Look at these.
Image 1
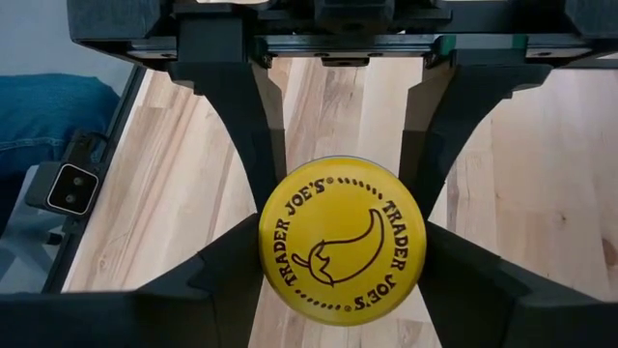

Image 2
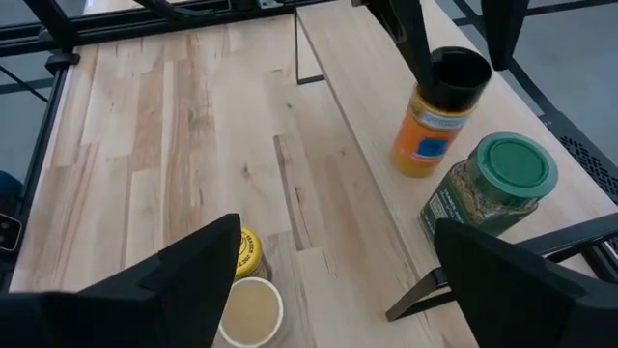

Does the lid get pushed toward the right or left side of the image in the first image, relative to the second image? left
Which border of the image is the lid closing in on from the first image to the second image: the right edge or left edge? right edge
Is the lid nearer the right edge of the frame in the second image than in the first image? yes
